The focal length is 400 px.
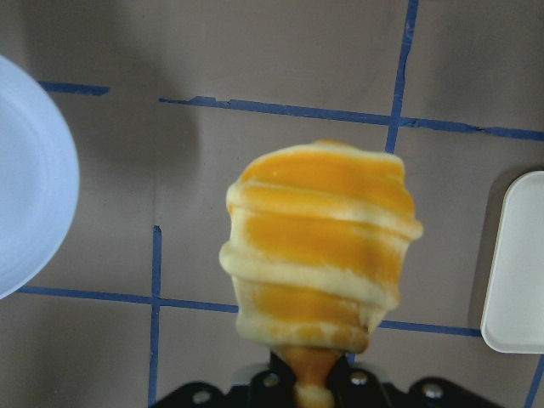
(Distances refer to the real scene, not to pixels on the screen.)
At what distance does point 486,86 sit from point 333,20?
0.564 ft

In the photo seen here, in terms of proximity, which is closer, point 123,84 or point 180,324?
point 123,84

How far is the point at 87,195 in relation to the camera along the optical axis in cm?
44.4

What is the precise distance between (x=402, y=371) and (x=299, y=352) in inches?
17.08

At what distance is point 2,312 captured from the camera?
484mm

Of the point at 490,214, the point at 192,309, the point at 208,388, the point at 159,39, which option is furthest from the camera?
the point at 192,309

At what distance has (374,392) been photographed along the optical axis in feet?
0.351

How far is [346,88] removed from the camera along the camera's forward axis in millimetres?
410

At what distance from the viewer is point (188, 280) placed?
18.43 inches

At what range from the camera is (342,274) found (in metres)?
0.125

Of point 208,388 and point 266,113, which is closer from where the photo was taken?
point 208,388

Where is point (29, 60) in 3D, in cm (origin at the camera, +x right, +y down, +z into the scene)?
(-25.4, -14.9, 40.9)

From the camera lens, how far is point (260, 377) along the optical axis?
11.4cm

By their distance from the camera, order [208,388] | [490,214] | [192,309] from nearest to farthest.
[208,388], [490,214], [192,309]

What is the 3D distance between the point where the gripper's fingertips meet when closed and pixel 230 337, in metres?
0.349

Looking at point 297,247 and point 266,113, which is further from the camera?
point 266,113

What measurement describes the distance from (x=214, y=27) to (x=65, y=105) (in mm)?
179

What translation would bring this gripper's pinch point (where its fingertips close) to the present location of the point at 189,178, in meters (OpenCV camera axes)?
(-0.104, -0.086, 0.276)

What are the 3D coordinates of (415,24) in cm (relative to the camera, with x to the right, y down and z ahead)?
(14.1, -17.9, 39.4)

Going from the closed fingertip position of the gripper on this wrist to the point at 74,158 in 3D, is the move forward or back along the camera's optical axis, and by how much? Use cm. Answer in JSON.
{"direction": "forward", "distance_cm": 20.8}

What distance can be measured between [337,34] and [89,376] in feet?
1.650

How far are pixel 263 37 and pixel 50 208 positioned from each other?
27.4 centimetres

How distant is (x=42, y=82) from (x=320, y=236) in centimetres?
41.1

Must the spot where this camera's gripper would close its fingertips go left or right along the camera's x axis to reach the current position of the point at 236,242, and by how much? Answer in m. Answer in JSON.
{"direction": "left", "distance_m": 0.024}

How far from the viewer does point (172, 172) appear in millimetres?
435

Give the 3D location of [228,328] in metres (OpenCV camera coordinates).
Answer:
(-0.056, 0.152, 0.483)

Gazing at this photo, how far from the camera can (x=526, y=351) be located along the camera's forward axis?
478 mm
